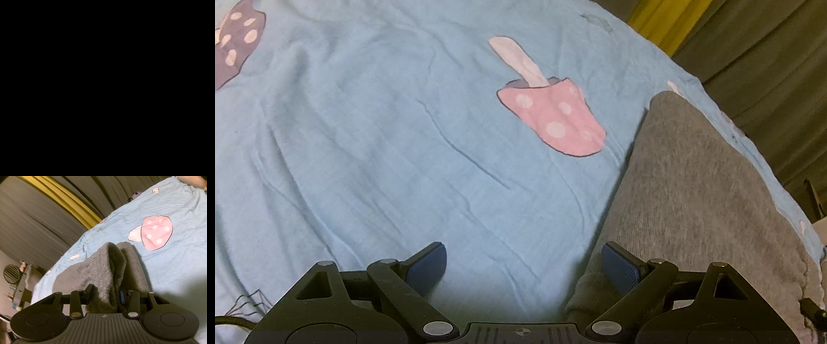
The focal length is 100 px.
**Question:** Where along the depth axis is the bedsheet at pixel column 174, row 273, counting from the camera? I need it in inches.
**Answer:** Approx. 5.8 inches

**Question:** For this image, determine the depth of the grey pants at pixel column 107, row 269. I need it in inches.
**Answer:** Approx. 5.2 inches

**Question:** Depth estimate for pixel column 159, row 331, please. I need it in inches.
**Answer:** Approx. 1.5 inches

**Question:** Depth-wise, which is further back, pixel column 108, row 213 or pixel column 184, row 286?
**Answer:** Pixel column 108, row 213

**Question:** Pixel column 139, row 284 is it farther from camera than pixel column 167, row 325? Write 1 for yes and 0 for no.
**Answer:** 1

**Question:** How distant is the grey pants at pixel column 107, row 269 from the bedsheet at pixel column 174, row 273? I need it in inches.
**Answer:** Approx. 5.1 inches

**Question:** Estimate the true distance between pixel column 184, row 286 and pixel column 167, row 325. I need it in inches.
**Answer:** Approx. 5.1 inches

